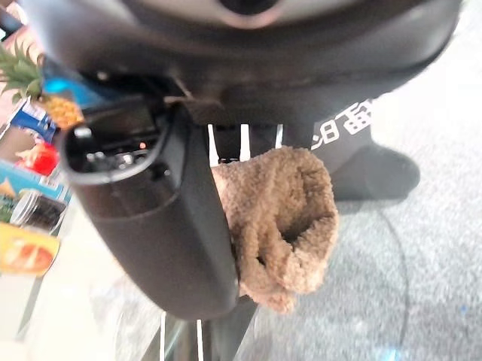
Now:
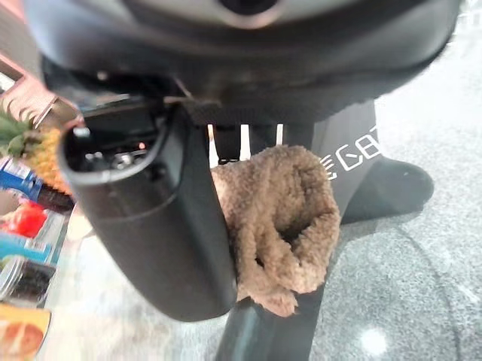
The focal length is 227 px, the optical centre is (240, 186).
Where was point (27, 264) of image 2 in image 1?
[41, 198]
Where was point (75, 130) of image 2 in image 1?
on the gripper
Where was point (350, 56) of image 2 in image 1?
on the gripper
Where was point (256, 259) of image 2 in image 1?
moved
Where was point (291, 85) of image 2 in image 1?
on the gripper
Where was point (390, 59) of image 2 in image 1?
on the gripper
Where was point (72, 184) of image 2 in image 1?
on the gripper
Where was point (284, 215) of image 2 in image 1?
moved
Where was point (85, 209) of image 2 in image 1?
on the gripper
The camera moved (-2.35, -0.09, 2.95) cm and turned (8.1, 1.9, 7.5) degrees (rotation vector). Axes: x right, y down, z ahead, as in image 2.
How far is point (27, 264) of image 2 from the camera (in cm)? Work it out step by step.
Same point in image 1: (41, 198)
Lens distortion: small
Without the rotation = (41, 198) rotated by (-8.1, -1.9, -7.5) degrees = (27, 260)
Shift in y = 260 − 264 = -4 px, too small to triangulate
Estimated depth ≈ 41.4 cm
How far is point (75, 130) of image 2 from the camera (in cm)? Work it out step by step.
Same point in image 1: it moves with the camera, so can't triangulate
Estimated depth ≈ 5.6 cm
